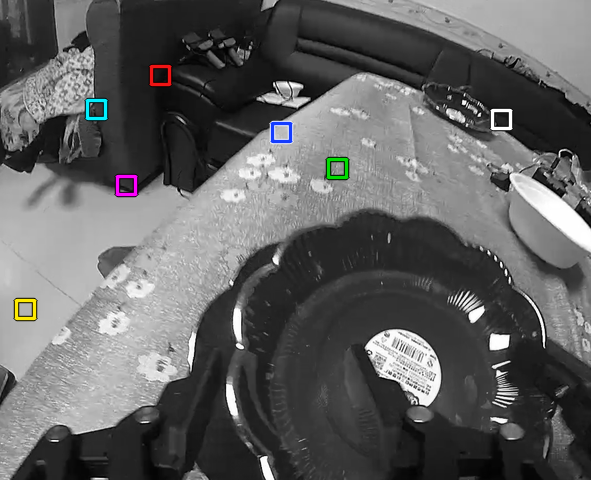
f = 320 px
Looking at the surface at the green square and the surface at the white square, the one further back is the surface at the white square.
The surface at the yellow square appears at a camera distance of 87.6 cm.
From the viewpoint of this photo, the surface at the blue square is 35.6 cm away.
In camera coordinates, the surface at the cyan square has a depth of 105.0 cm.
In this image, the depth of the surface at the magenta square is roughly 130.0 cm.
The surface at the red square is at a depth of 107.5 cm.
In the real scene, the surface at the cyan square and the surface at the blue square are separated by 113.6 cm, point to point.
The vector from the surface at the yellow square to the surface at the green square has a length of 124.7 cm.
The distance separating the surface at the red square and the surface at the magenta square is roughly 52.4 cm.
